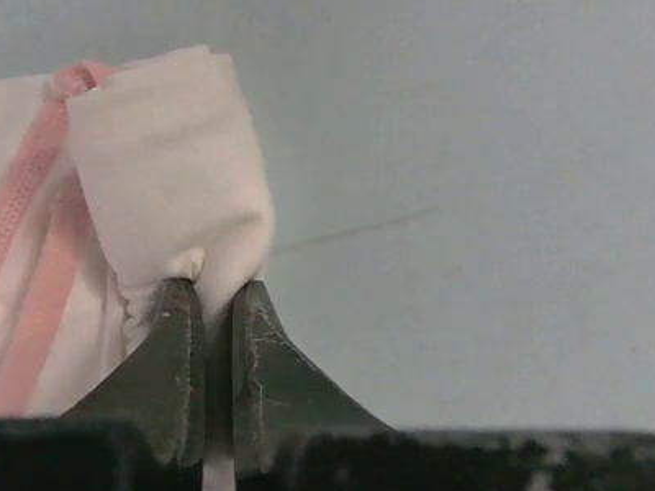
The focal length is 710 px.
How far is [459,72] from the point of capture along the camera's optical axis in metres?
0.15

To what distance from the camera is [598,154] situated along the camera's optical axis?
0.15 metres

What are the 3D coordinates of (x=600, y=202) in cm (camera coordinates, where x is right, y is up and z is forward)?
(5.6, 0.9, 15.5)

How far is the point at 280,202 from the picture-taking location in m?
0.16

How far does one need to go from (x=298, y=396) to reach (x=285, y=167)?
0.258ft

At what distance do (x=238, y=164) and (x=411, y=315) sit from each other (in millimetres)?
50

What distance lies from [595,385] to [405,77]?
76mm

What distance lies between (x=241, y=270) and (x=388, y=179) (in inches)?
1.52

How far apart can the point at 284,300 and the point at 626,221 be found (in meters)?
0.07

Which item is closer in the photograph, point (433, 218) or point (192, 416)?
point (192, 416)

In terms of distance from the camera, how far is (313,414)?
0.08 meters

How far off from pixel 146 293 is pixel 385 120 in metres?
0.06

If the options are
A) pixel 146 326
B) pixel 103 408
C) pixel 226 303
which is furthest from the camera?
pixel 146 326

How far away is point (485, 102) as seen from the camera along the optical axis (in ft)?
0.51

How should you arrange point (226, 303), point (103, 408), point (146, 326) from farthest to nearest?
1. point (146, 326)
2. point (226, 303)
3. point (103, 408)

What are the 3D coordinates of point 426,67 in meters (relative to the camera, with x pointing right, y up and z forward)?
(0.021, 0.038, 0.154)

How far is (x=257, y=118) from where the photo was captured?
0.16 meters

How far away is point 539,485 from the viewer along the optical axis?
0.04 m

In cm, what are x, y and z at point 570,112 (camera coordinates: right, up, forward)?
(5.0, 2.8, 15.4)

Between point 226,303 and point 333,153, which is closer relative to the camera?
point 226,303

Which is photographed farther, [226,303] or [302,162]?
[302,162]

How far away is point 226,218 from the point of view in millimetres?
142

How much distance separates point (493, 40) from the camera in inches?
6.02
